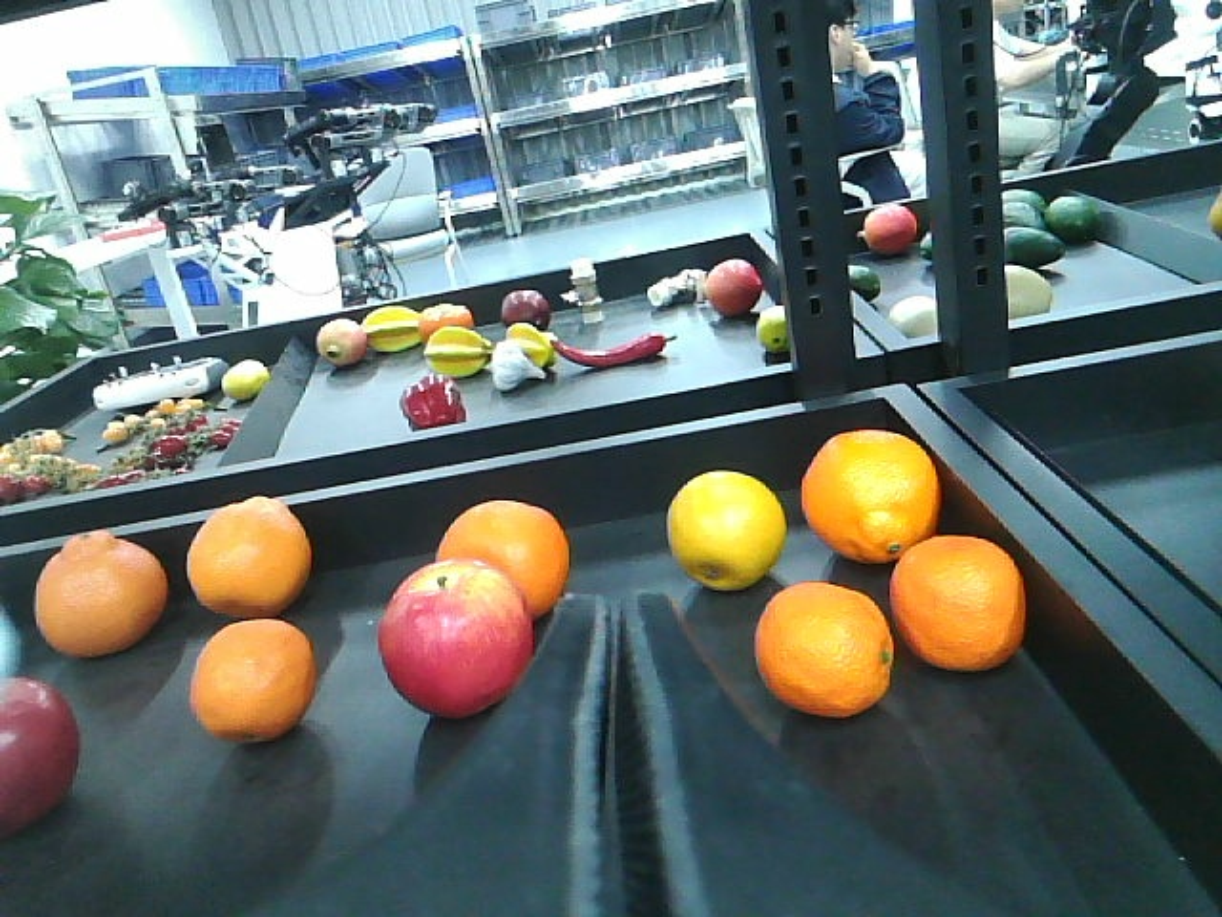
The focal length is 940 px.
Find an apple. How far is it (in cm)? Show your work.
Position in the image: (455, 631)
Opposite edges: (427, 567), (484, 708)
Span in the image = sqrt((484 - 427)^2 + (708 - 567)^2) = 152 px
Real span ≈ 9.5 cm
Depth = focal length * real span / span in the image = 940 * 9.5 / 152 = 58.8 cm
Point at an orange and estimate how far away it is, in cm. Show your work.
Position in the image: (957, 587)
Opposite edges: (957, 535), (957, 669)
Span in the image = 669 - 535 = 134 px
Real span ≈ 7.5 cm
Depth = focal length * real span / span in the image = 940 * 7.5 / 134 = 52.6 cm
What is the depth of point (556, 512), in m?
0.823
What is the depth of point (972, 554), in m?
0.533
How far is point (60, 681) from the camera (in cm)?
74.4
